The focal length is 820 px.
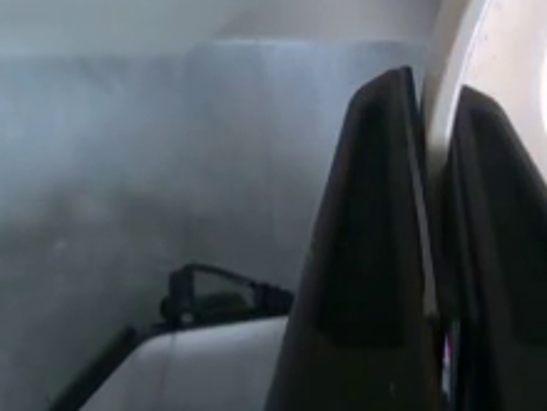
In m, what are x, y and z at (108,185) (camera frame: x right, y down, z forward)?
(-0.187, -0.025, 0.956)

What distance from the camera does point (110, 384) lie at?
720 mm

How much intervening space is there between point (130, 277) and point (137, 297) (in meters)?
0.024

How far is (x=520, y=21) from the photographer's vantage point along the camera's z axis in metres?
0.144

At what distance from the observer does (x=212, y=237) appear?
996mm

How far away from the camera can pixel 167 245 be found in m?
0.980

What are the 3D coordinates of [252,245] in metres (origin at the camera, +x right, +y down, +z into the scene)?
(-0.025, 0.046, 1.013)

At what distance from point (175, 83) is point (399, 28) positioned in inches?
10.74

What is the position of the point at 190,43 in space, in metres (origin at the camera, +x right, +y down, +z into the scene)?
(-0.081, -0.160, 0.801)

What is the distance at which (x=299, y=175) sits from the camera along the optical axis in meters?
1.031

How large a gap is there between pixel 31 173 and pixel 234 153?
0.763 ft

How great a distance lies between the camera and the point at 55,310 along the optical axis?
0.941m

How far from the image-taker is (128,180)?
96.3 cm

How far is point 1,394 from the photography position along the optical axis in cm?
92.4

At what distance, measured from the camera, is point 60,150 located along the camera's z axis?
3.074ft

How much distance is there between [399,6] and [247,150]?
254 millimetres
